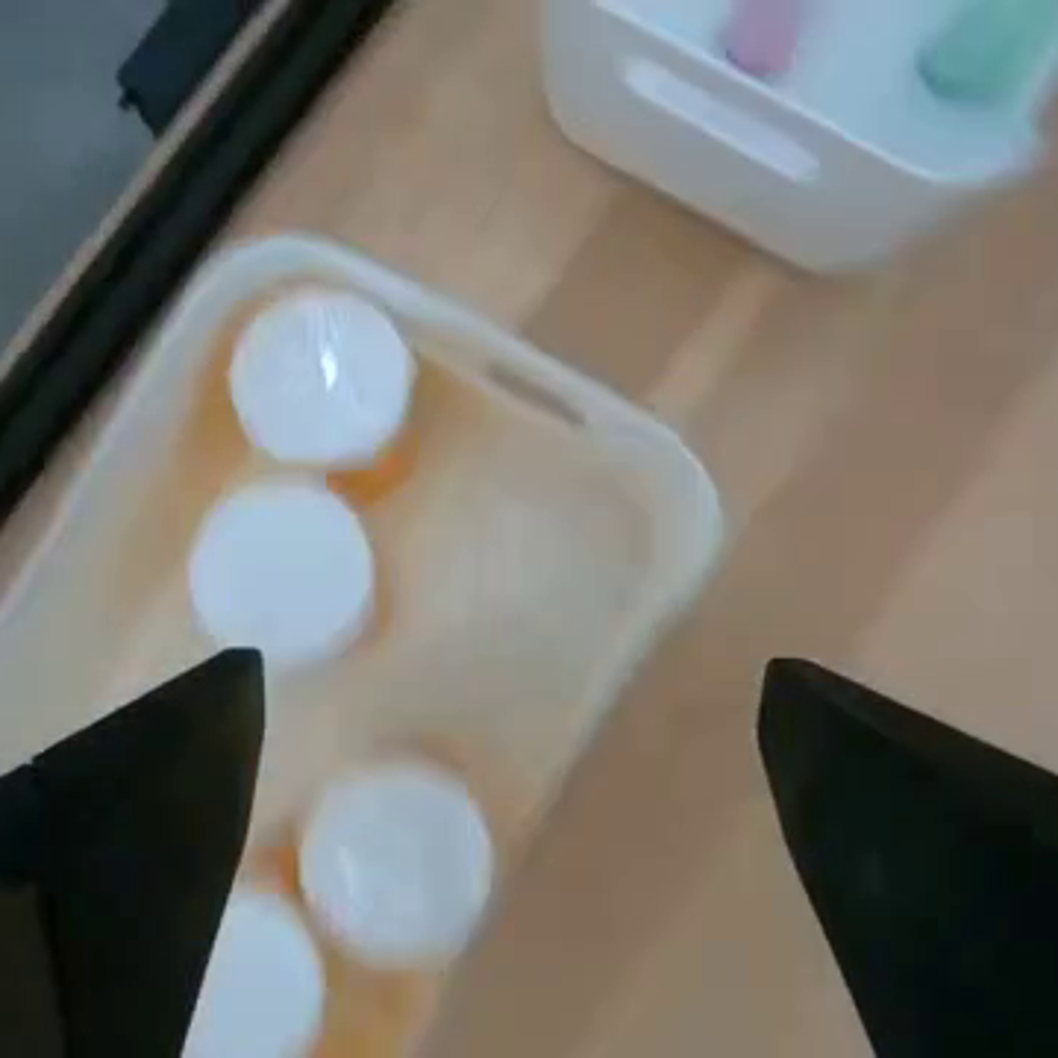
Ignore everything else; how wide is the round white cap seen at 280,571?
Best guess: 0.043 m.

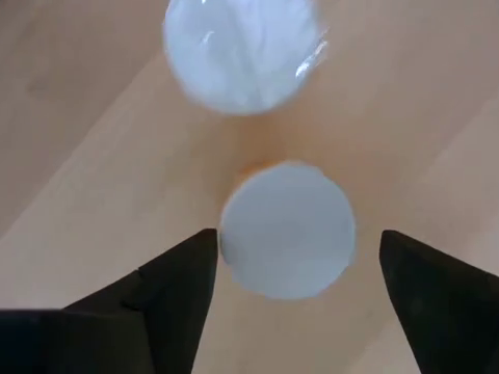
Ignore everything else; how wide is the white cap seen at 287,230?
Best guess: 0.043 m.

